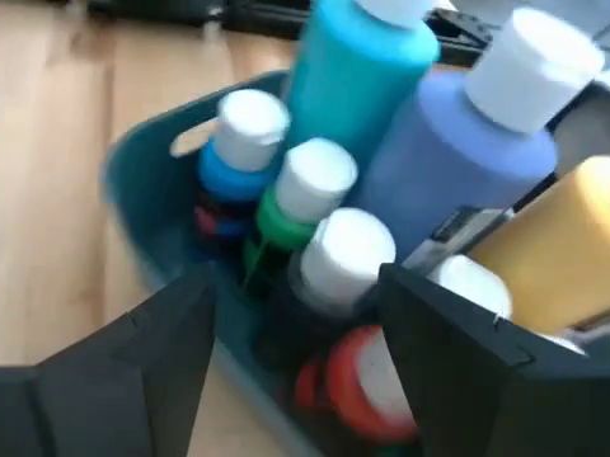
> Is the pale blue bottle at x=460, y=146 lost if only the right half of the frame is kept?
No
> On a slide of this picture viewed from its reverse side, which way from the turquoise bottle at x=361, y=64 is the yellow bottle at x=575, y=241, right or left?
Left
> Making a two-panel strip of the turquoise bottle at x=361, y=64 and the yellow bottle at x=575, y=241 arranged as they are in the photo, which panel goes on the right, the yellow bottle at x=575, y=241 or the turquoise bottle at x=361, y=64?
The yellow bottle
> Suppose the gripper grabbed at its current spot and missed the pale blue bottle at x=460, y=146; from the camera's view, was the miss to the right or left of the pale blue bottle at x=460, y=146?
Left
